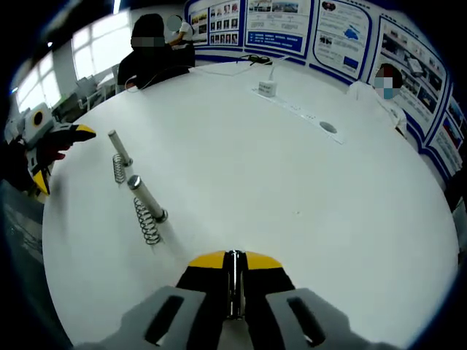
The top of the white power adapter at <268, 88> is 1.6 inches above the tabletop.
